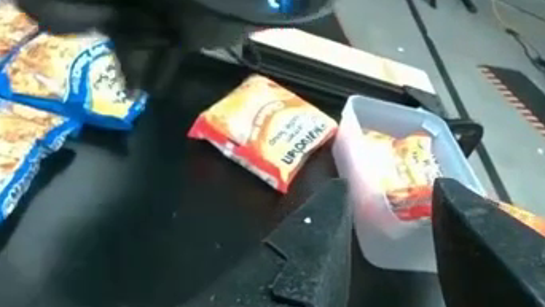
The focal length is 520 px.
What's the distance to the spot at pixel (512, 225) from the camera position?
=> 7.7 cm.
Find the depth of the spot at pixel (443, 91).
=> 278.6 cm.
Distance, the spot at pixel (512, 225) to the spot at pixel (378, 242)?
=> 37.8 cm.
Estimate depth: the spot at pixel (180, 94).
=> 55.8 cm.
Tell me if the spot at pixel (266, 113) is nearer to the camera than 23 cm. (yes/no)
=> No.
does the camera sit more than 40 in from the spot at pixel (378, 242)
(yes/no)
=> No.
